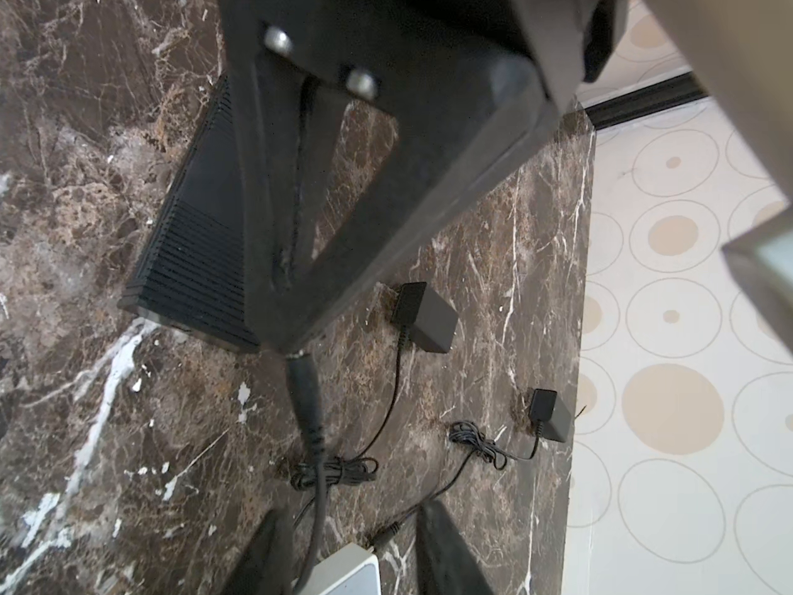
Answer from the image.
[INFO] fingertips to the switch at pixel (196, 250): 14.7cm
